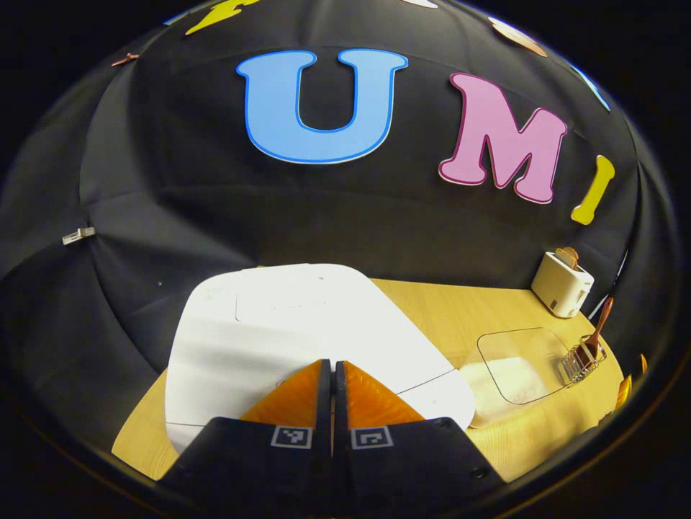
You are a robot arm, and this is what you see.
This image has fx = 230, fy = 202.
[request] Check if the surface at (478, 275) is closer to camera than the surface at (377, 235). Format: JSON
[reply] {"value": false}
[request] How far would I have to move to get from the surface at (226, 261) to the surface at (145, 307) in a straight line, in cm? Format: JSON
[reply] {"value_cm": 31.7}
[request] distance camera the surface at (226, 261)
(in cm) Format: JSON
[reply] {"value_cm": 58.1}
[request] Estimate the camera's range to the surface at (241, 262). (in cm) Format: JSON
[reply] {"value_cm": 59.1}
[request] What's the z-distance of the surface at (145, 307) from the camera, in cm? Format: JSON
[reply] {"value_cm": 48.0}
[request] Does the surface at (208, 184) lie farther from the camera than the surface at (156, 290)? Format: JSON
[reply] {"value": false}
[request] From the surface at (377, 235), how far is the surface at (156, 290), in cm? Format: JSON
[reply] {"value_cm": 64.6}
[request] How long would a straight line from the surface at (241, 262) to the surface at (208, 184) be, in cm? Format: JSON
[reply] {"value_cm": 26.2}
